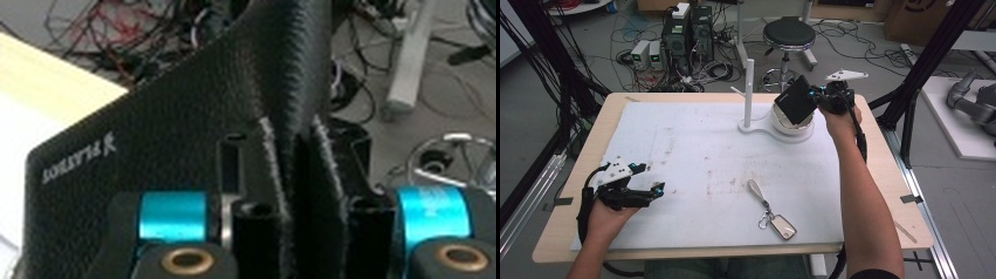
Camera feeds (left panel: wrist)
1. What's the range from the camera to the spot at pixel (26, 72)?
Somewhere near 44.0 cm.
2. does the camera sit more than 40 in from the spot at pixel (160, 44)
yes
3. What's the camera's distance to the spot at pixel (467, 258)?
7.7 cm from the camera.
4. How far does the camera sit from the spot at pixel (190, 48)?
155.4 cm.
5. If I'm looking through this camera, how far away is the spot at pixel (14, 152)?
35.7 cm, roughly.
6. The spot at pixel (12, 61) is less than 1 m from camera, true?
yes
